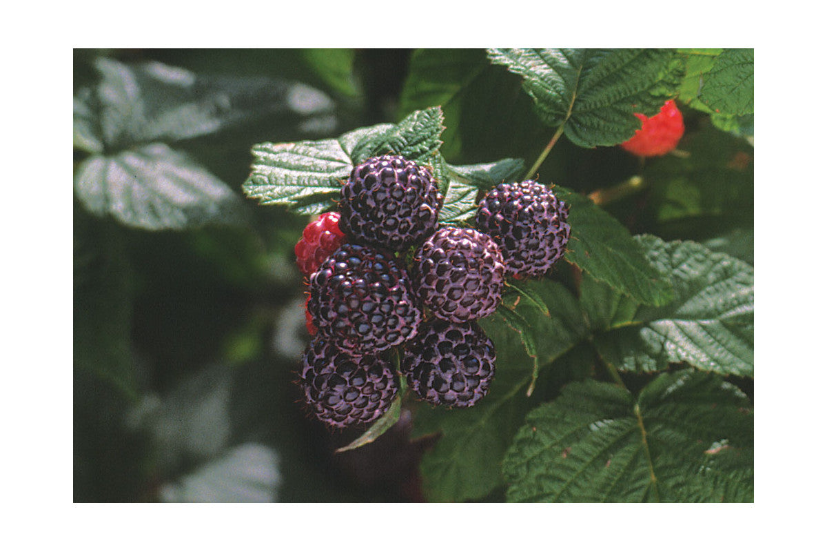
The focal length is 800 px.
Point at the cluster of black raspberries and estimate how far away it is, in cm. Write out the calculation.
Position in the image: (417, 292)
Edges: (306, 399), (526, 181)
Size in pixels = sqrt((526 - 306)^2 + (399 - 181)^2) = 310 px
Physical size: about 3.7 cm
Distance from the camera = focal length * physical size / size in pixels = 800 * 3.7 / 310 = 9.5 cm
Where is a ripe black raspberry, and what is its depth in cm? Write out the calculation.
Position in the image: (363, 299)
Edges: (321, 265), (409, 337)
Size in pixels = sqrt((409 - 321)^2 + (337 - 265)^2) = 114 px
Physical size: about 1.3 cm
Distance from the camera = focal length * physical size / size in pixels = 800 * 1.3 / 114 = 9.1 cm
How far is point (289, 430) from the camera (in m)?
0.184
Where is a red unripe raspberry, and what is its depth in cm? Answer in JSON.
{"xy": [318, 241], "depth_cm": 10.5}
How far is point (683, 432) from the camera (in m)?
0.129
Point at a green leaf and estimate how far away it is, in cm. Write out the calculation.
Position in the image: (169, 119)
Edges: (75, 173), (326, 96)
Size in pixels = sqrt((326 - 75)^2 + (173 - 96)^2) = 263 px
Physical size: about 5.3 cm
Distance from the camera = focal length * physical size / size in pixels = 800 * 5.3 / 263 = 16.1 cm
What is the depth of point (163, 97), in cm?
16.9
